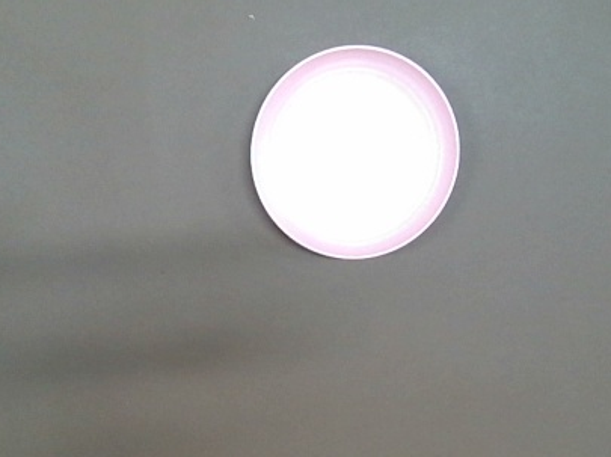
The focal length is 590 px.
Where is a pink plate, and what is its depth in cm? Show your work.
Position in the image: (355, 153)
Opposite edges: (354, 46), (354, 258)
Apparent size = 258 − 46 = 212 px
Actual size ≈ 19.9 cm
Distance from the camera = focal length × actual size / apparent size = 590 × 19.9 / 212 = 55.4 cm
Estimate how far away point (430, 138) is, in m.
0.559
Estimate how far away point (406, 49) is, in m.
0.551
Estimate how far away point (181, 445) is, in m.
0.643
